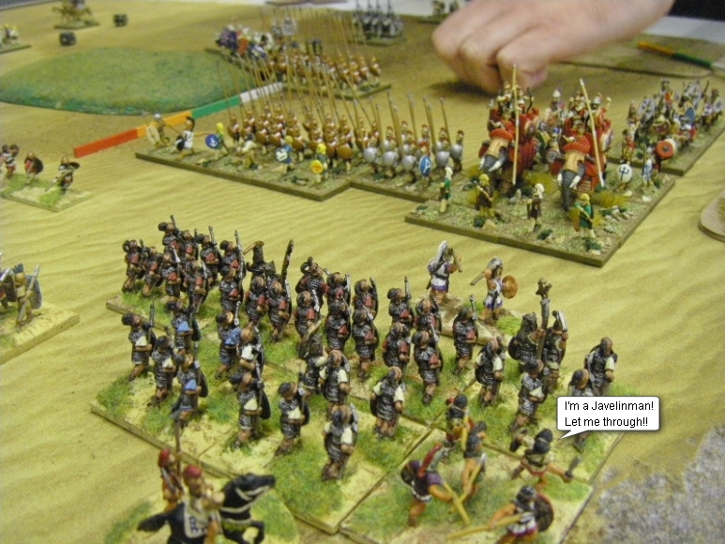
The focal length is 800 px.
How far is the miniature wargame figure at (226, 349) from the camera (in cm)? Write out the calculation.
Opposite edges: (222, 311), (223, 377)
Actual size: about 1.8 cm
Apparent size = sqrt((223 - 222)^2 + (377 - 311)^2) = 66 px
Depth = focal length * actual size / apparent size = 800 * 1.8 / 66 = 21.8 cm
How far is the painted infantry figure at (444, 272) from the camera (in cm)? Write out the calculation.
Opposite edges: (446, 241), (438, 304)
Actual size: about 2.0 cm
Apparent size = sqrt((446 - 438)^2 + (304 - 241)^2) = 64 px
Depth = focal length * actual size / apparent size = 800 * 2.0 / 64 = 25.0 cm
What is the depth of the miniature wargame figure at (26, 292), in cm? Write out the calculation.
Opposite edges: (15, 266), (21, 326)
Actual size: about 1.8 cm
Apparent size = sqrt((21 - 15)^2 + (326 - 266)^2) = 60 px
Depth = focal length * actual size / apparent size = 800 * 1.8 / 60 = 24.0 cm
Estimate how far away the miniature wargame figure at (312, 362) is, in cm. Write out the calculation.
Opposite edges: (313, 330), (313, 394)
Actual size: about 1.7 cm
Apparent size = 394 - 330 = 64 px
Depth = focal length * actual size / apparent size = 800 * 1.7 / 64 = 21.2 cm
